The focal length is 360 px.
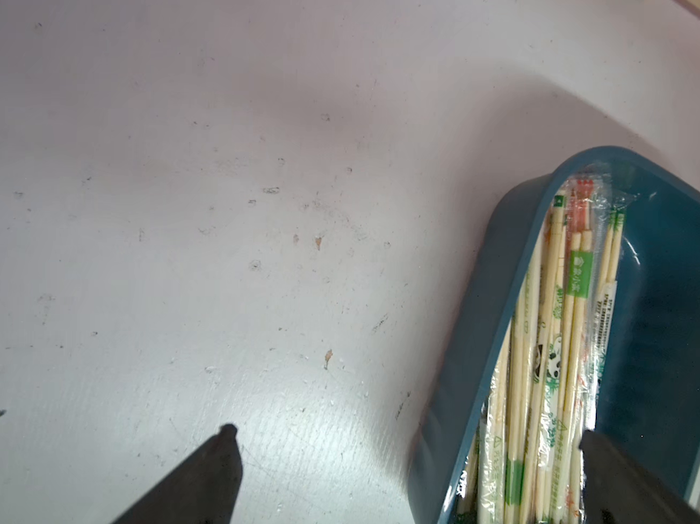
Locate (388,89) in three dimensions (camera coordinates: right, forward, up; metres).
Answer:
(0.023, 0.202, 0.092)

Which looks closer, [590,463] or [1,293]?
[590,463]

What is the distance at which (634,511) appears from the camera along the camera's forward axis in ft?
0.22

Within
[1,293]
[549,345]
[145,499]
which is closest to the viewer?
[145,499]

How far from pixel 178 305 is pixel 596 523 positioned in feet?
0.62

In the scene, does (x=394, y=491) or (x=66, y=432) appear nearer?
(x=66, y=432)

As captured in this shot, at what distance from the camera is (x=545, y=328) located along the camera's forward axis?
0.667 feet

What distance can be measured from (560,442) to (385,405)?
117mm

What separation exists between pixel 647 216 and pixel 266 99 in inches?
9.63

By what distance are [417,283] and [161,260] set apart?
135 millimetres

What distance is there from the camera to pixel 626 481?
6.9cm

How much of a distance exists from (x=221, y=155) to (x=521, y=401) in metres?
0.21

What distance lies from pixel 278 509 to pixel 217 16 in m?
0.25

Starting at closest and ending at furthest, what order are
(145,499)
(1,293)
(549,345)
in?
(145,499) < (1,293) < (549,345)

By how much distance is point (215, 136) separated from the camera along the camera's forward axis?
19.1cm

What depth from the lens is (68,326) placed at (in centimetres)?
19.0

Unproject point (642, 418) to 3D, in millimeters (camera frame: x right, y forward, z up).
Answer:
(205, 227, -103)

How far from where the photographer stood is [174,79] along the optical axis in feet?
0.61

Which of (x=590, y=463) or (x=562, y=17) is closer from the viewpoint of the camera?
(x=590, y=463)

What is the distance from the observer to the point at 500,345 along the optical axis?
0.16 metres

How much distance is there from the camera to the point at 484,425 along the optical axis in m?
0.22

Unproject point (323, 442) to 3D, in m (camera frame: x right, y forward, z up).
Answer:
(-0.014, 0.216, -0.097)

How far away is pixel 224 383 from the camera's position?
0.668 feet
